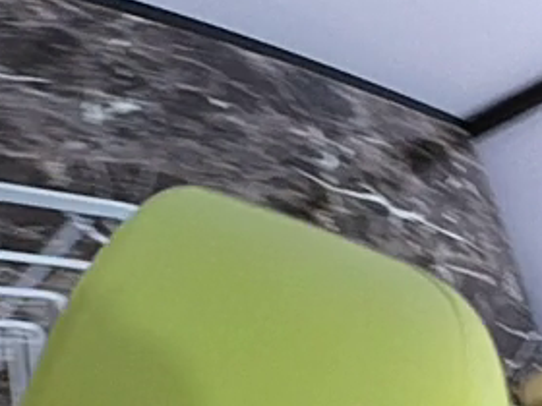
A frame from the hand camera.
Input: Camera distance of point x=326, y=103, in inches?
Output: Point x=326, y=103 sits about 25.0 in away.
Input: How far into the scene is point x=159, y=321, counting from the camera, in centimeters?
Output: Depth: 6.4 cm.
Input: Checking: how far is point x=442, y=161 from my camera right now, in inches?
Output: Maybe 30.7 in.
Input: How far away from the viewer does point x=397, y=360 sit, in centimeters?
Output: Depth: 6.7 cm.
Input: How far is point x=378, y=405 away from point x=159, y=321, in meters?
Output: 0.023 m
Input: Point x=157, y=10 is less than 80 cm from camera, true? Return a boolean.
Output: true
